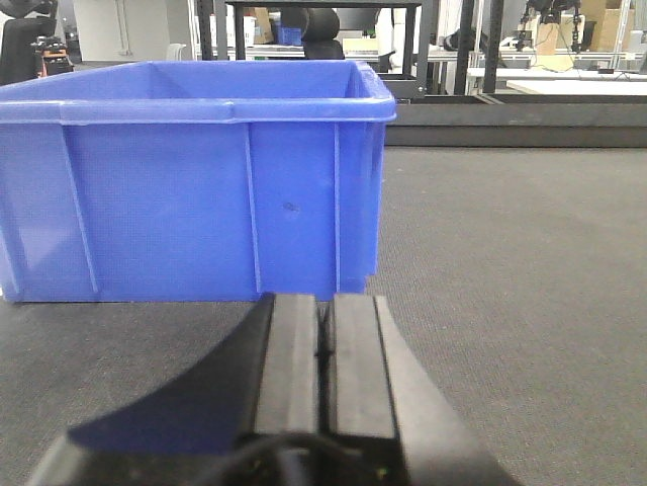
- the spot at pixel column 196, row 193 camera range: 385 mm
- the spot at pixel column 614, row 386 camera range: 328 mm
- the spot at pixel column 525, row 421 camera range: 298 mm
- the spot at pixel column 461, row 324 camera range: 394 mm
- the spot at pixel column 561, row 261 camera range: 506 mm
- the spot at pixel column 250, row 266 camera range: 417 mm
